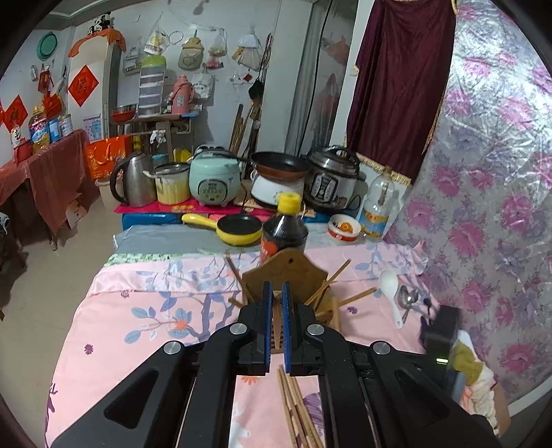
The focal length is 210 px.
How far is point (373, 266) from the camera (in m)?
0.619
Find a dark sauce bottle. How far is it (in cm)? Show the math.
Position in the image: (285, 231)
Endpoints: (262, 227), (308, 231)
Apparent span = √((308 − 262)² + (231 − 227)²) = 46 px
True span ≈ 7.3 cm
Distance from the camera = focal length × true span / apparent span = 210 × 7.3 / 46 = 33.3 cm
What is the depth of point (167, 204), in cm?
81.9
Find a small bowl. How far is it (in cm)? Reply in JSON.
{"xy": [344, 228], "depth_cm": 74.2}
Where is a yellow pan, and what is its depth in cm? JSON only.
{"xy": [238, 227], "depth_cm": 67.2}
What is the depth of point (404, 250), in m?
0.695
